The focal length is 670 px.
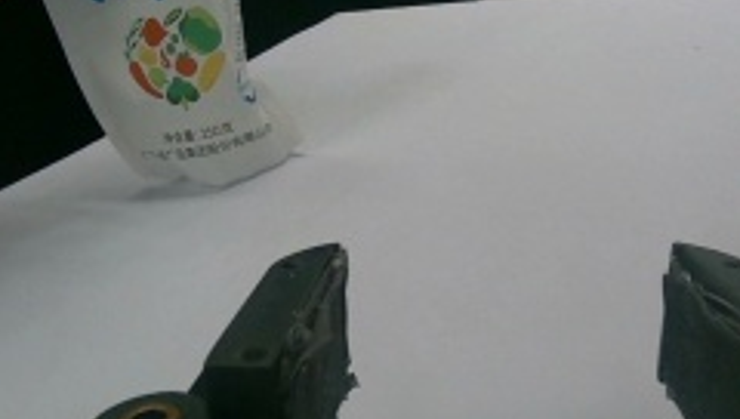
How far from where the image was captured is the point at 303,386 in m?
0.08

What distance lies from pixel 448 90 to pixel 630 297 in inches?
8.38

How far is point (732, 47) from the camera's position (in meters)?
0.33

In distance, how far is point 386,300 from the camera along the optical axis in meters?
0.22

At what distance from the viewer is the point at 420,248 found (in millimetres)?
245

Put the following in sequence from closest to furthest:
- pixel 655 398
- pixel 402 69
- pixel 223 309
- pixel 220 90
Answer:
pixel 655 398 → pixel 223 309 → pixel 220 90 → pixel 402 69

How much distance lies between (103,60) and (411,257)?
0.560 ft

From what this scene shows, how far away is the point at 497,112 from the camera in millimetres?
335

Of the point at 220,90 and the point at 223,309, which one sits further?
the point at 220,90

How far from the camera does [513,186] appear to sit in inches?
10.53

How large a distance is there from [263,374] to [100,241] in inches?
10.85

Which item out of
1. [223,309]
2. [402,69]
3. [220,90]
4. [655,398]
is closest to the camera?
[655,398]

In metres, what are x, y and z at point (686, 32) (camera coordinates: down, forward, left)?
(-0.100, 0.366, -0.178)

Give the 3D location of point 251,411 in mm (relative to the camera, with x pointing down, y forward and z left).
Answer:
(22, 73, 13)

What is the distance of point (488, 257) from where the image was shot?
229 millimetres

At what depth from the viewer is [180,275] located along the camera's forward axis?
27.7cm

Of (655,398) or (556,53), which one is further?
(556,53)

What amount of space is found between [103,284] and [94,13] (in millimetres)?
117

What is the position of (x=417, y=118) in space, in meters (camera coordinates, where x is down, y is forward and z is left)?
(-0.048, 0.357, -0.026)

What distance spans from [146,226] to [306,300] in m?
0.26

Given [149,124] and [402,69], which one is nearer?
[149,124]

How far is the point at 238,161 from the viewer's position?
0.34 metres

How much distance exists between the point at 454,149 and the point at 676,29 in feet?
0.55
